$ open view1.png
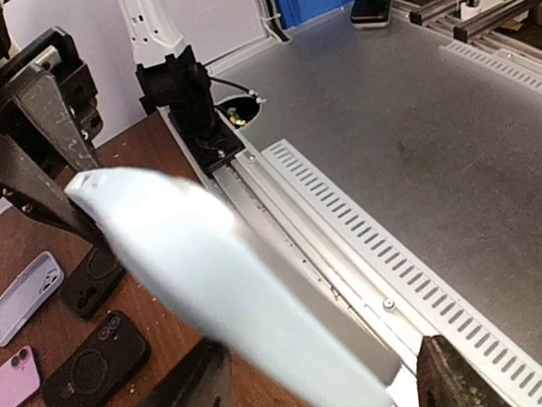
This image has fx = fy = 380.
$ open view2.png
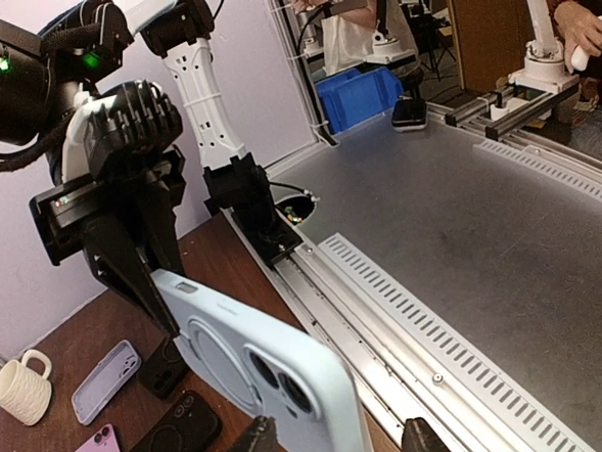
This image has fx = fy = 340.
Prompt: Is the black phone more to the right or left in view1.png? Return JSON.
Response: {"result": "left"}

